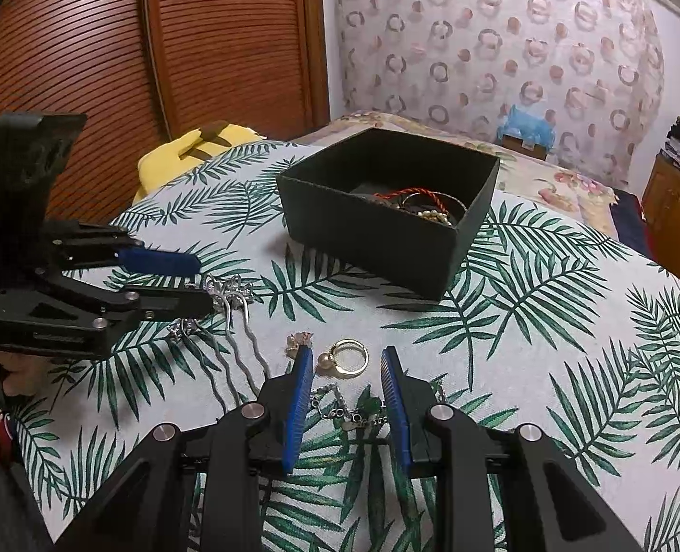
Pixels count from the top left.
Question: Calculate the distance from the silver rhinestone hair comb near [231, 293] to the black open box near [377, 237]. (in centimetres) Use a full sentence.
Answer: The silver rhinestone hair comb near [231, 293] and the black open box near [377, 237] are 10.5 centimeters apart.

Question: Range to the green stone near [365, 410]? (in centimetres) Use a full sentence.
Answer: The green stone near [365, 410] sits 13.2 centimeters from the camera.

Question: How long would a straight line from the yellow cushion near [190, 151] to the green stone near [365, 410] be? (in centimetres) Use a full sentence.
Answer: Going straight from the yellow cushion near [190, 151] to the green stone near [365, 410] covers 72.4 centimeters.

